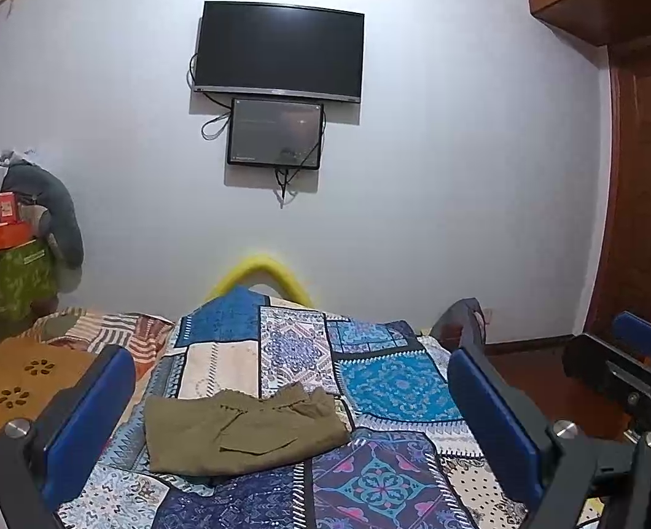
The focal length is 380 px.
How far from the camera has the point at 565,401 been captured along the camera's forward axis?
5.184 feet

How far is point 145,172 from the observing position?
59.62 inches

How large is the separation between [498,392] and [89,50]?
1.97 metres

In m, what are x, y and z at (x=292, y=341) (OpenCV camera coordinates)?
(-0.076, 0.181, 0.877)

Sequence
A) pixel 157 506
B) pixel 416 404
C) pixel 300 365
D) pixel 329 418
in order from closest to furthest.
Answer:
pixel 157 506 → pixel 329 418 → pixel 416 404 → pixel 300 365

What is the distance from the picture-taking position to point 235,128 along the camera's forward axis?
1470 millimetres

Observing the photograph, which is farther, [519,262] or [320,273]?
[519,262]

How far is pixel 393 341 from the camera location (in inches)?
36.71

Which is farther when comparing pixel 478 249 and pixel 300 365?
pixel 478 249

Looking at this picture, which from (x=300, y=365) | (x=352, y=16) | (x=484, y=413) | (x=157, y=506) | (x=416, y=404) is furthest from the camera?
(x=352, y=16)

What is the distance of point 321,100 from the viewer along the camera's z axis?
155.8 cm

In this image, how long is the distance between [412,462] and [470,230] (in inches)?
62.15

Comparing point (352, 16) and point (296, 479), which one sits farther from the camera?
point (352, 16)

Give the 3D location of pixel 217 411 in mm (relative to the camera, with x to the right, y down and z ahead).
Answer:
(-182, 256, 599)

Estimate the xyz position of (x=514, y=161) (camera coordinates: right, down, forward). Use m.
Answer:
(1.040, -0.541, 1.819)

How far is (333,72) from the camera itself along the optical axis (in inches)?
58.60

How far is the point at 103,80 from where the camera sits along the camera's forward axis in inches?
53.79

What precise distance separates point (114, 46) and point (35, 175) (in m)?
0.70

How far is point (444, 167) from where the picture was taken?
5.759 ft

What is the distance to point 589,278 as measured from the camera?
2.09 m

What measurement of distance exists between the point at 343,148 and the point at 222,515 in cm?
153.0

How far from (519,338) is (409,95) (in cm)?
158.4

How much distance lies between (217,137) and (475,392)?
5.361 feet
